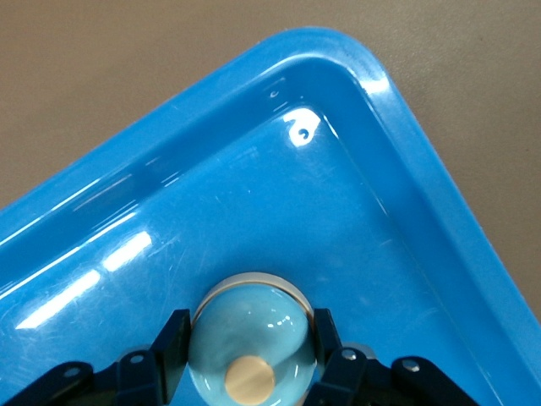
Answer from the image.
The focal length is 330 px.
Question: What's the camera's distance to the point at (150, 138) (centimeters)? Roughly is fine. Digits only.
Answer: 13

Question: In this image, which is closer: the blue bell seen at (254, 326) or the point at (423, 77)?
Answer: blue bell seen at (254, 326)

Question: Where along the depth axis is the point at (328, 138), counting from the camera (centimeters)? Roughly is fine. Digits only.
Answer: 16

